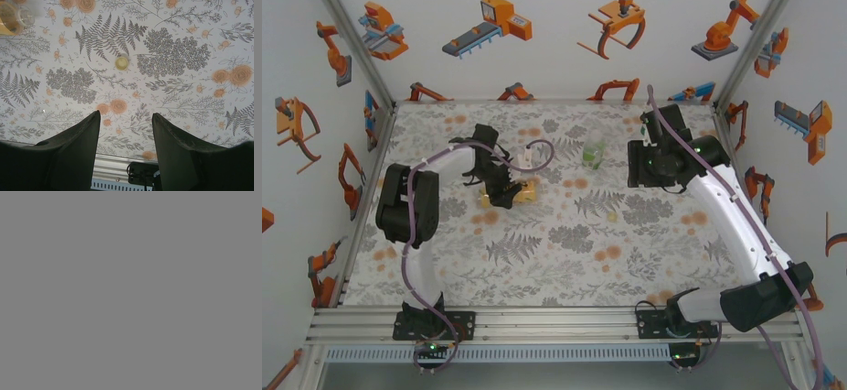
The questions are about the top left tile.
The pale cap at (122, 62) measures 0.030 meters across.
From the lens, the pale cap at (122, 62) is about 0.352 meters away.
